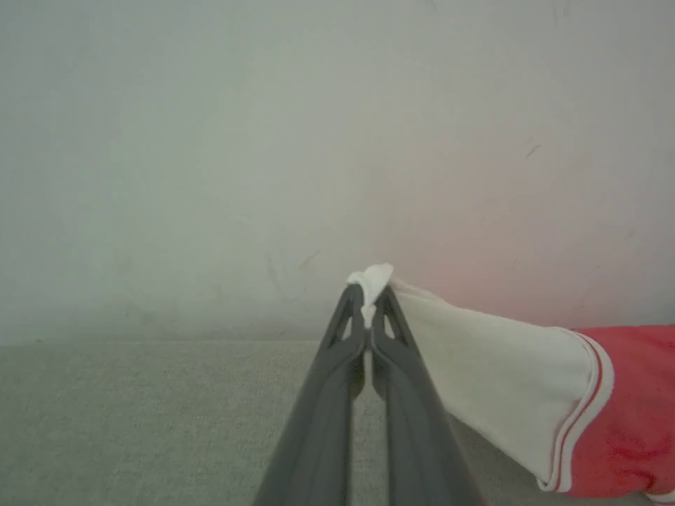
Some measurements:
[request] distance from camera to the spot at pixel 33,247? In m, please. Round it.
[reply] 0.37 m.
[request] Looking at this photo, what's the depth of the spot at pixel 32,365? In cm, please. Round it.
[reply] 24 cm.
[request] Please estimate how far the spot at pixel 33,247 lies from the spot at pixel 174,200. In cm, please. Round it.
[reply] 17 cm.
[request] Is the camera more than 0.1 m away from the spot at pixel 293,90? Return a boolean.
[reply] True
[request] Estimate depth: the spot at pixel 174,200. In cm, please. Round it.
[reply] 34 cm.
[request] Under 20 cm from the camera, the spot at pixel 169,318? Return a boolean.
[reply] False
